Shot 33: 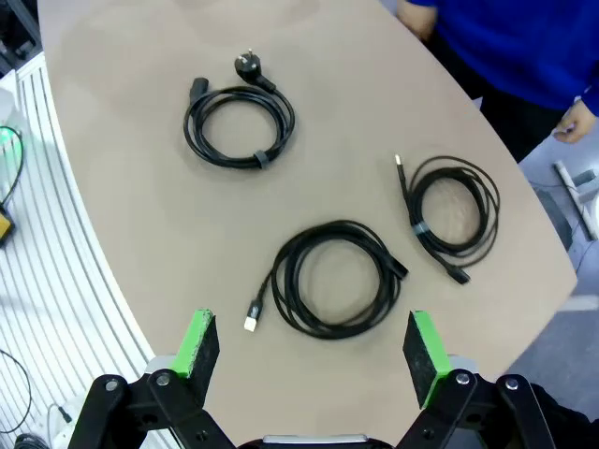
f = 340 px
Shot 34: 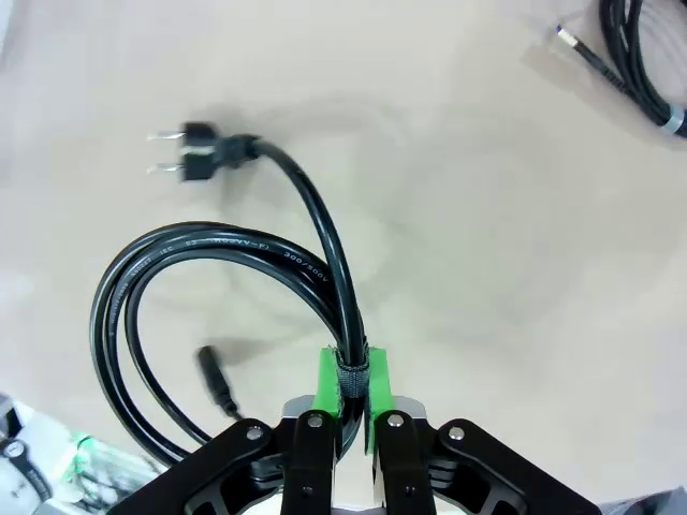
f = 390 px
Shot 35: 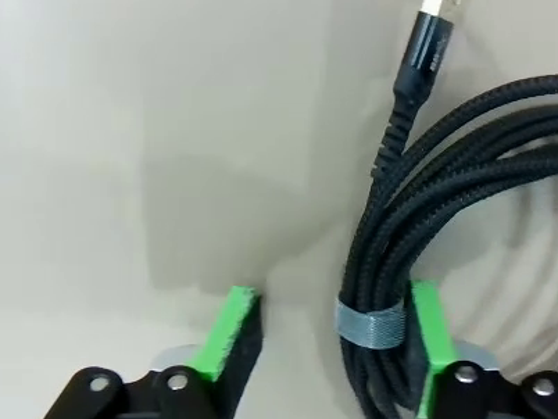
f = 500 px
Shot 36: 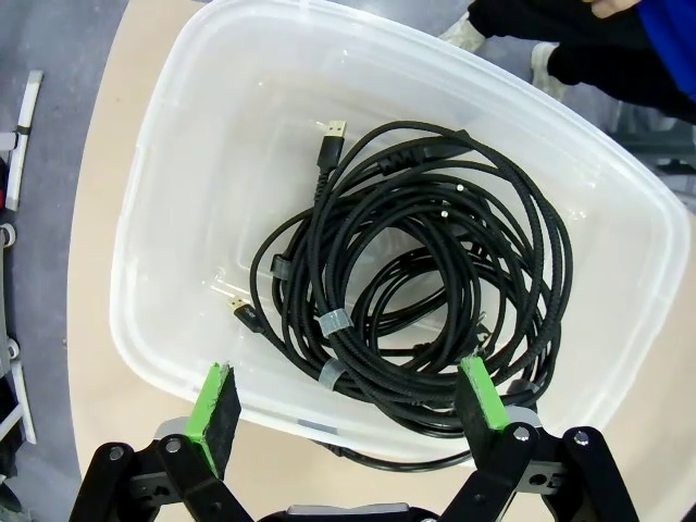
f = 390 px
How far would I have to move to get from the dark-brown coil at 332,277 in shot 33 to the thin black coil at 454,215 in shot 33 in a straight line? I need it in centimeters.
19.4
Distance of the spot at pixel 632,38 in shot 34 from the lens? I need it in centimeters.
15.4
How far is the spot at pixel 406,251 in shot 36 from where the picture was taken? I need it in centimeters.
28.4
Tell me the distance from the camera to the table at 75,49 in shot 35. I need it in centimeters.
13.1
